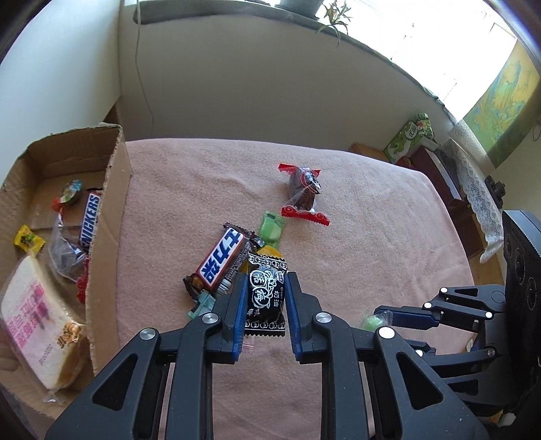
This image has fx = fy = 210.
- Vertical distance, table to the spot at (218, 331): 9 cm.
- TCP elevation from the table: 6 cm.
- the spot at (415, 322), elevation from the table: 7 cm.
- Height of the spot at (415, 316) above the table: 8 cm.
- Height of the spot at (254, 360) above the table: 0 cm.
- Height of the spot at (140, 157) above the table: 0 cm.
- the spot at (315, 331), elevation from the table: 11 cm.
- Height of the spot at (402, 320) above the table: 6 cm.
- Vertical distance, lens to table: 18 cm.
